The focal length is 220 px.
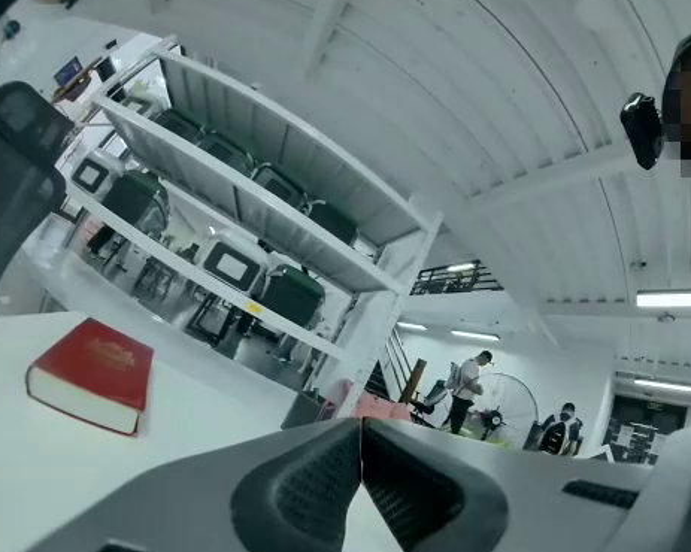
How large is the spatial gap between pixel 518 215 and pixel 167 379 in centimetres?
279.3

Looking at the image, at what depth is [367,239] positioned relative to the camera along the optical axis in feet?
5.91

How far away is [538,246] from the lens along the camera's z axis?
6.764ft

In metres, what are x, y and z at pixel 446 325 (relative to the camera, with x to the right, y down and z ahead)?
(2.658, 1.273, 5.455)

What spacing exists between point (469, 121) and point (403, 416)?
94.62 inches

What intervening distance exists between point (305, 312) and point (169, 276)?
12.458 ft

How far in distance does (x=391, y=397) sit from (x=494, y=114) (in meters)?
5.09

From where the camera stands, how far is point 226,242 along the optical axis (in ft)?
3.28

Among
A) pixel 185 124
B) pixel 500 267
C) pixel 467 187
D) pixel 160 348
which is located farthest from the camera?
pixel 500 267

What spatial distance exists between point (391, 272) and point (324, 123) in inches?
65.16

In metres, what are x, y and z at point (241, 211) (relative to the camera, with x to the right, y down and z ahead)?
(-0.615, -0.392, 1.280)

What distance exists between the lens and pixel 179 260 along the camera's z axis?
0.80 metres

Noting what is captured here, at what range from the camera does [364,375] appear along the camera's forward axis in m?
1.01

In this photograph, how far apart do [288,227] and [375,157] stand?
1.42 m

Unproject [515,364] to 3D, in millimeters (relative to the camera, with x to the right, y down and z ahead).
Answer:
(3314, 1654, 3487)

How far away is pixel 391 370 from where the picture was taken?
496.6cm

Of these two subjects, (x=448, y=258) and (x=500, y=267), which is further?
(x=448, y=258)

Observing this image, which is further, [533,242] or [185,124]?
[533,242]

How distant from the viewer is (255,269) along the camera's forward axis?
1049 mm

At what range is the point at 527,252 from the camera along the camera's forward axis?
2230 mm

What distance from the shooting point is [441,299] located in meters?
4.71

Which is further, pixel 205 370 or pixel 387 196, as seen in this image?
pixel 387 196

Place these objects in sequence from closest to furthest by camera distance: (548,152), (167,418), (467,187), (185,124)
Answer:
1. (167,418)
2. (185,124)
3. (548,152)
4. (467,187)
